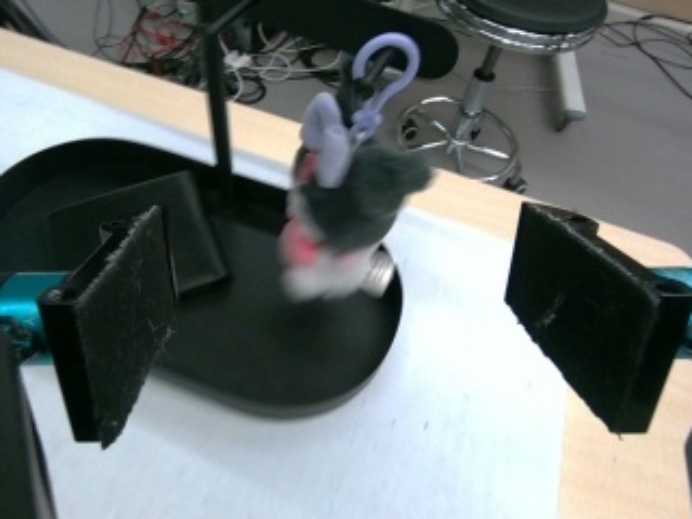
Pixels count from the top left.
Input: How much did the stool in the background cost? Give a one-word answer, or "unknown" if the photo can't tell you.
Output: Unknown
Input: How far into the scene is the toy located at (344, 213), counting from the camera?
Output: 9.5 inches
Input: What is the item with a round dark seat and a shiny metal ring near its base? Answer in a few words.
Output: A stool
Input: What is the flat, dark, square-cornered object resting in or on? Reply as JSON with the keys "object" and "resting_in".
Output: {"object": "flat dark square-cornered object", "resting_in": "black tray"}
